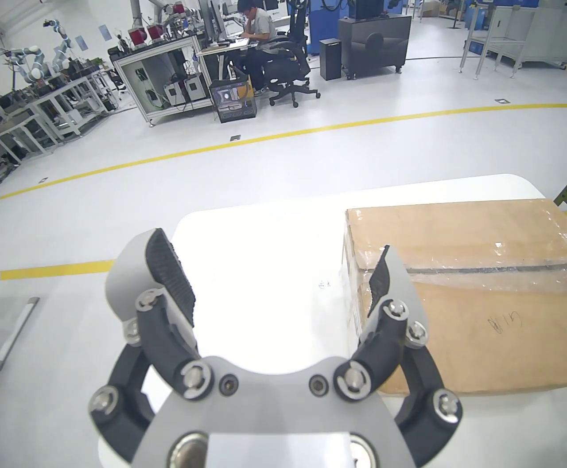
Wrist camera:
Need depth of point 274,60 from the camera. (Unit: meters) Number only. 2.52
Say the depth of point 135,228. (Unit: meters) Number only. 1.62
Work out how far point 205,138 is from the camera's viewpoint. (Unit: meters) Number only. 2.48
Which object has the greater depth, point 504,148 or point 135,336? point 504,148
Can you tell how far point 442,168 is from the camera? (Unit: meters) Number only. 1.50
